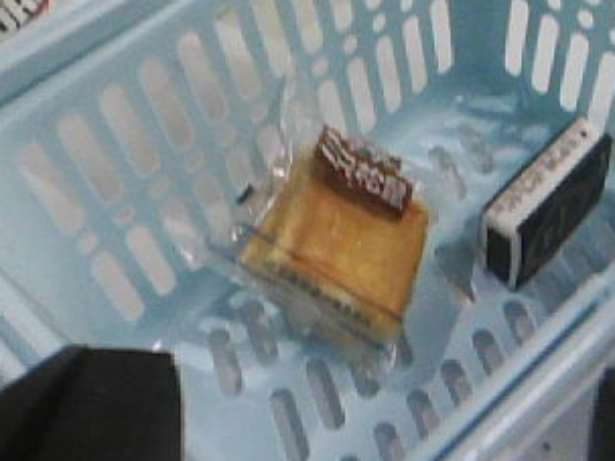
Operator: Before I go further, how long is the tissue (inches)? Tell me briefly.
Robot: around 3.4 inches
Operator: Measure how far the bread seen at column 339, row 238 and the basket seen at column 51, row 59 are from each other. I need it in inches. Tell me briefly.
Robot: 5.7 inches or so.
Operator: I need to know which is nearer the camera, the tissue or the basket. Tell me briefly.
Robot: The basket sits closer.
